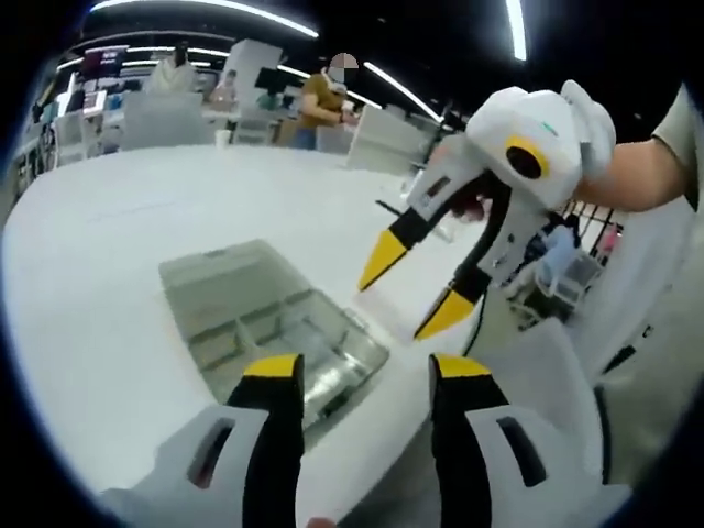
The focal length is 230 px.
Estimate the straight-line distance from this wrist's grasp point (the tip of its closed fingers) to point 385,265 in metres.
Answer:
0.06

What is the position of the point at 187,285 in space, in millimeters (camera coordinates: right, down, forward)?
(-207, 35, 217)

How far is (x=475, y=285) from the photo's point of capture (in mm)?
144

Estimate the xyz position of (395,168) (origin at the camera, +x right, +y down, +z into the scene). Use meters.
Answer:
(0.228, -0.606, 1.541)

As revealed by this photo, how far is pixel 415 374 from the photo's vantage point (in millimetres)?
265

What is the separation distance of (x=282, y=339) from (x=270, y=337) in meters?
0.01

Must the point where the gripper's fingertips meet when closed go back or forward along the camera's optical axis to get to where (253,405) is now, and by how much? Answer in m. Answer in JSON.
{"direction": "back", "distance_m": 0.066}

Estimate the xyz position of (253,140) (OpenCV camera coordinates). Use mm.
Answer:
(-1376, -1455, 2453)

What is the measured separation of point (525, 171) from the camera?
0.317ft

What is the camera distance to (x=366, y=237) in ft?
1.77

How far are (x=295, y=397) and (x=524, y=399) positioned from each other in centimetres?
23.9

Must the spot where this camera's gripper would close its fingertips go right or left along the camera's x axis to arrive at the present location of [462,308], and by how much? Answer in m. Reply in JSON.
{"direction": "right", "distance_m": 0.070}

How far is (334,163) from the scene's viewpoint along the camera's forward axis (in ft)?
3.85

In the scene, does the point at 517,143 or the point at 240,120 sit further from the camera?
the point at 240,120

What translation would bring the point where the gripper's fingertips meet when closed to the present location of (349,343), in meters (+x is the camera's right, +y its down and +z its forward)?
(-0.013, 0.050, 0.128)

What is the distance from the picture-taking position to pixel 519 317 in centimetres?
214.3

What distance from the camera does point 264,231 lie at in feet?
1.35

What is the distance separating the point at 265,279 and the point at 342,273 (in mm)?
140

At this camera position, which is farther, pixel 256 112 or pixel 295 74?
pixel 295 74

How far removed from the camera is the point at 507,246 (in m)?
0.14

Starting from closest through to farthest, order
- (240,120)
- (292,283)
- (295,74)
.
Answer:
1. (292,283)
2. (240,120)
3. (295,74)

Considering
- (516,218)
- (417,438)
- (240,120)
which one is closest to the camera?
(516,218)

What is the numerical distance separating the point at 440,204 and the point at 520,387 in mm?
220

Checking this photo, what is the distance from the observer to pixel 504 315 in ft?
6.81

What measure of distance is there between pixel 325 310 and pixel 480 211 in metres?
0.19

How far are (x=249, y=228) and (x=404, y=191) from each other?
0.89 m

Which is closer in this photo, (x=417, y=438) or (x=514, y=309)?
(x=417, y=438)
